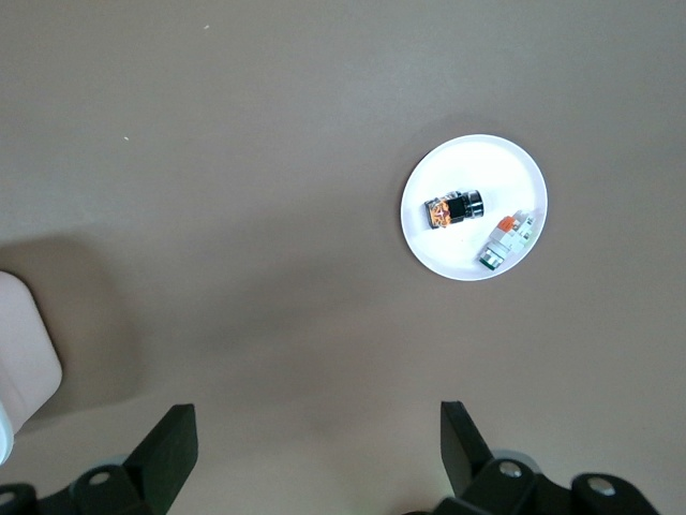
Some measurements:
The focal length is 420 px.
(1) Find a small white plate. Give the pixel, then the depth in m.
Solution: (456,252), 0.551 m
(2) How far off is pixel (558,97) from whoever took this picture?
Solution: Depth: 0.505 m.
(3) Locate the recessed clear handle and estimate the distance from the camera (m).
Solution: I can't answer that: there isn't a recessed clear handle in the photo.
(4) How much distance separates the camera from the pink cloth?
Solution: This image doesn't seem to have a pink cloth in it.
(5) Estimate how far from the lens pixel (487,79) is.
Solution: Approximately 0.501 m.
